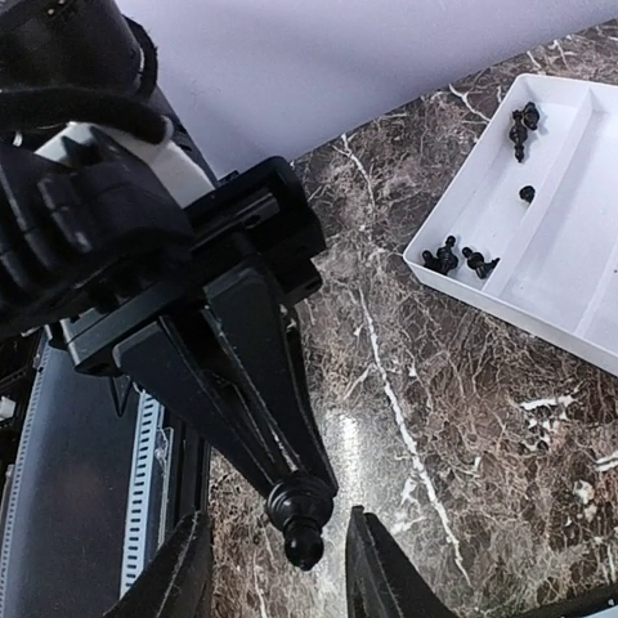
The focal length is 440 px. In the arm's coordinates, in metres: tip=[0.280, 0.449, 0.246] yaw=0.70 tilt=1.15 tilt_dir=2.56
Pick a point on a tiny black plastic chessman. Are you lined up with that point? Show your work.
Tiny black plastic chessman: at (477, 263)
Spot straight below the gripper: (309, 538)
Offset right in the image ≈ 0.057 m
Offset up in the image ≈ 0.220 m
Image right, in the arm's axes = (cos(yaw), sin(yaw)) = (cos(0.70), sin(0.70)) = (0.765, 0.644)
Image up, in the arm's axes = (-sin(yaw), cos(yaw)) = (-0.644, 0.765)
Move = offset right × image right + offset up × image up = 0.057 × (0.765, 0.644) + 0.220 × (-0.644, 0.765) = (-0.098, 0.205) m
Goal = tip + move = (0.280, 0.449) + (-0.098, 0.205) = (0.182, 0.654) m
Distance to move = √((-0.098)² + 0.205²) = 0.227 m
Lined up (within 0.02 m)? 0.227 ≥ 0.02, so no
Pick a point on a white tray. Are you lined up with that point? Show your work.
White tray: at (596, 276)
Spot straight below the gripper: (309, 538)
Offset right in the image ≈ 0.148 m
Offset up in the image ≈ 0.173 m
Image right, in the arm's axes = (cos(yaw), sin(yaw)) = (cos(0.70), sin(0.70)) = (0.765, 0.644)
Image up, in the arm's axes = (-sin(yaw), cos(yaw)) = (-0.644, 0.765)
Move = offset right × image right + offset up × image up = 0.148 × (0.765, 0.644) + 0.173 × (-0.644, 0.765) = (0.002, 0.228) m
Goal = tip + move = (0.280, 0.449) + (0.002, 0.228) = (0.282, 0.677) m
Distance to move = √(0.002² + 0.228²) = 0.228 m
Lined up (within 0.02 m)? 0.228 ≥ 0.02, so no
